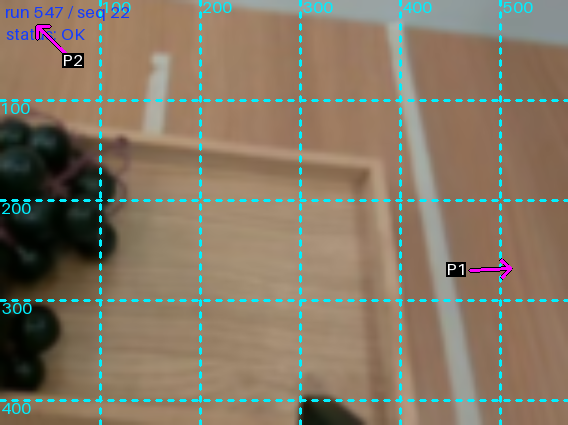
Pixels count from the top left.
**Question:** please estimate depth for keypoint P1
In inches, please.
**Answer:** 14.6 inches.

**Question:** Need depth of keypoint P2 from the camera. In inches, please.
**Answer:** 16.0 inches.

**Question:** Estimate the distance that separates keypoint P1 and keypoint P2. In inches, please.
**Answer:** 12.8 inches.

